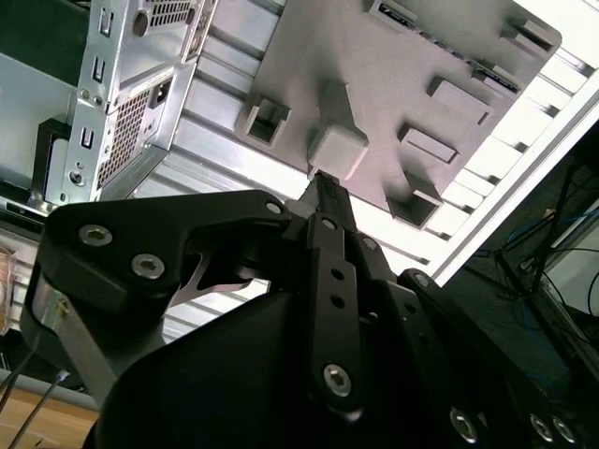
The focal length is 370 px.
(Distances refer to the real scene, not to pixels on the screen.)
Distance (point <232, 55>, point <81, 24>): 12.4 centimeters
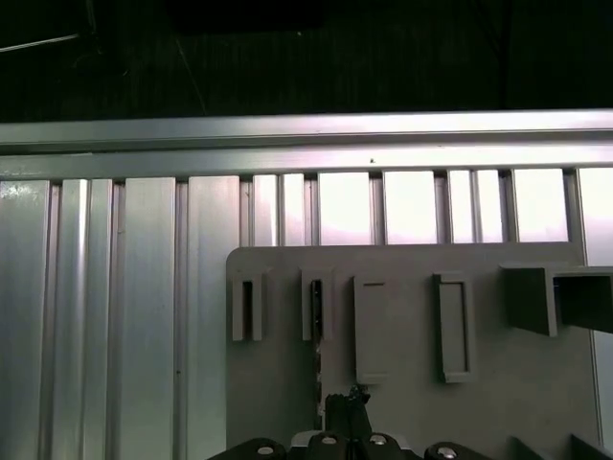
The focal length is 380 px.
Distance (point <594, 259>, point <243, 242>): 21.0 centimeters
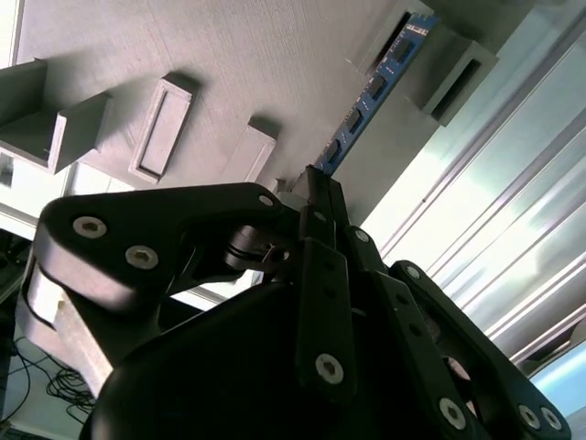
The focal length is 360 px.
Distance (point <414, 20>, point <327, 75>): 4.9 centimeters
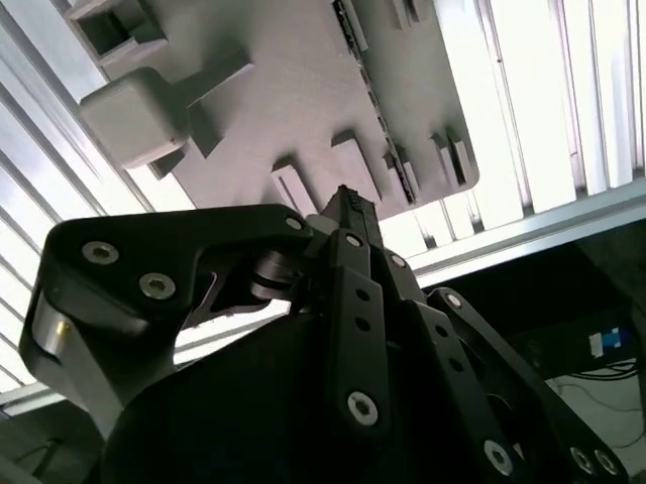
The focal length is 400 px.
Distance (point <388, 297>, point <472, 110>): 20.9 centimeters
